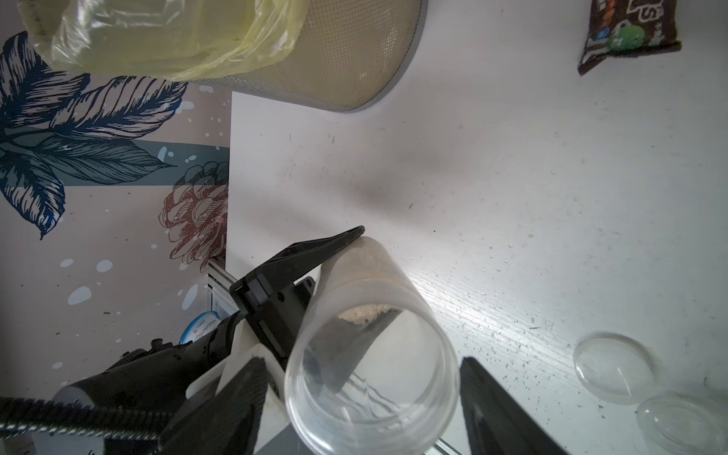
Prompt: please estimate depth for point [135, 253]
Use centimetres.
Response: 53.9 cm

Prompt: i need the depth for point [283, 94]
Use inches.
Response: 10.4 in

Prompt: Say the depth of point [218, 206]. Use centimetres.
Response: 65.2 cm

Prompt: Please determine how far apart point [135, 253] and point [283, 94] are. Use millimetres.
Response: 517 mm

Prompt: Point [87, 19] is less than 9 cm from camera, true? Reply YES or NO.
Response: NO

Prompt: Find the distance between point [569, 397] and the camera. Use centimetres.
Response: 27.2 cm

